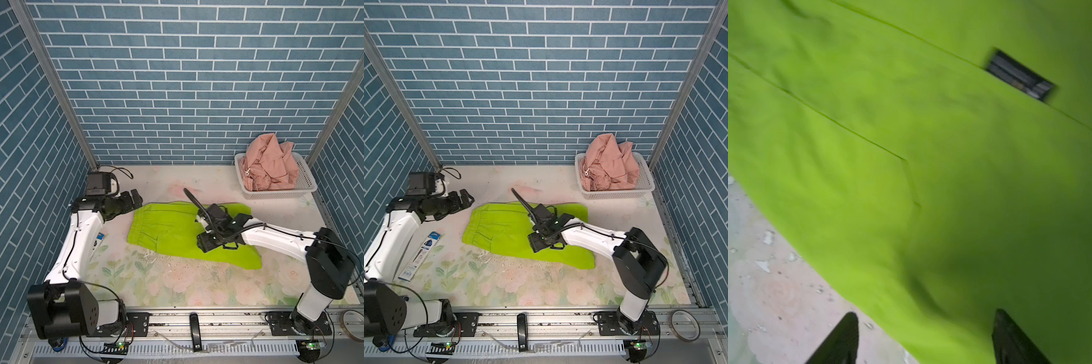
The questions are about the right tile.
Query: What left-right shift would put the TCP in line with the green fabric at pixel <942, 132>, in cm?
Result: right by 1.3
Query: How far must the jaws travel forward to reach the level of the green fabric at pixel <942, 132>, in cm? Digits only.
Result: 6.5
